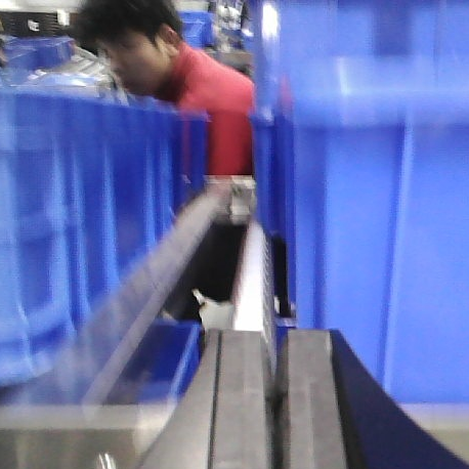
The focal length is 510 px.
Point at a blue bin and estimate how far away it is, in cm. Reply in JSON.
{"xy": [9, 323], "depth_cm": 27.6}
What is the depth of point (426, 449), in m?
0.07
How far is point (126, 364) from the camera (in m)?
0.29
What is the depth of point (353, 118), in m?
0.22
